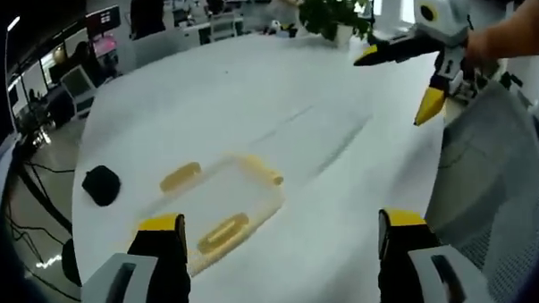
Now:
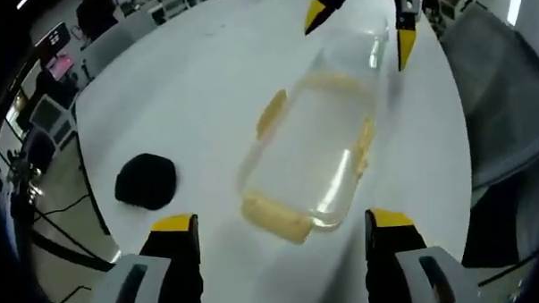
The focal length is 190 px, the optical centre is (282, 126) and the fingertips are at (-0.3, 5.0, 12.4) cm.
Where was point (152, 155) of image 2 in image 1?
[107, 169]
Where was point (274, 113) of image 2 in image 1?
[183, 179]
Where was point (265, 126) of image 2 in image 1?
[171, 186]
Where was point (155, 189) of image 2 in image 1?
[102, 194]
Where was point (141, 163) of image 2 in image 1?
[99, 172]
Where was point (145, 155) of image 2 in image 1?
[103, 167]
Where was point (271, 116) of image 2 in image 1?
[178, 181]
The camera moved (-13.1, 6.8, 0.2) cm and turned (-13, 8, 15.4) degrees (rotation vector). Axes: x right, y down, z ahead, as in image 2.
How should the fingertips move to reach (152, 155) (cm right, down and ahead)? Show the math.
In image 1: (107, 169)
Lens distortion: too large to triangulate
Depth ≈ 18.7 cm
Right of the camera ≈ -15.5 cm
Down from the camera ≈ 3.5 cm
Offset = (right, down, depth) − fingertips = (-15.5, 3.5, 18.7) − (-0.3, 5.0, 12.4) = (-15.2, -1.5, 6.3) cm
Would closing now pinch that exact spot? no
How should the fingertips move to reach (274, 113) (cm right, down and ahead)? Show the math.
In image 1: (183, 179)
Lens distortion: too large to triangulate
Depth ≈ 20.4 cm
Right of the camera = (x − centre x) × depth ÷ focal length = (274 − 282) × 20.4 ÷ 190 = -0.9 cm
Down from the camera = (y − centre y) × depth ÷ focal length = (113 − 126) × 20.4 ÷ 190 = -1.4 cm
Offset = (right, down, depth) − fingertips = (-0.9, -1.4, 20.4) − (-0.3, 5.0, 12.4) = (-0.6, -6.4, 8.0) cm
Would closing now pinch that exact spot? no
